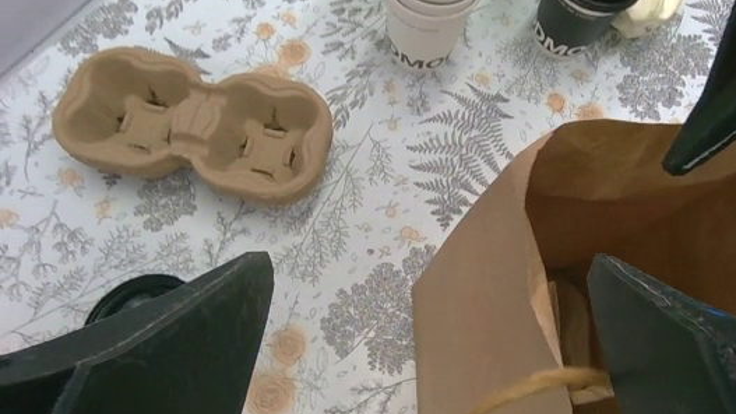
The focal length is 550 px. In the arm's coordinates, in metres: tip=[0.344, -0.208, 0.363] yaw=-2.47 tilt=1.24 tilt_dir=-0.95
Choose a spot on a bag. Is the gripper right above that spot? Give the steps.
Bag: at (724, 234)
Going straight down, the gripper lands at: (375, 362)
Offset right in the picture ≈ 0.153 m
Offset up in the picture ≈ 0.042 m
Picture right, in the arm's axes = (cos(yaw), sin(yaw)) = (cos(-2.47), sin(-2.47)) = (-0.783, -0.622)
Picture up, in the arm's axes = (-sin(yaw), cos(yaw)) = (0.622, -0.783)
Move = offset right × picture right + offset up × picture up = 0.153 × (-0.783, -0.622) + 0.042 × (0.622, -0.783) = (-0.094, -0.128) m
Target = tip + move = (0.344, -0.208) + (-0.094, -0.128) = (0.250, -0.336) m
Length of the move = √((-0.094)² + (-0.128)²) = 0.159 m
Lined up (within 0.02 m)? 0.159 ≥ 0.02, so no
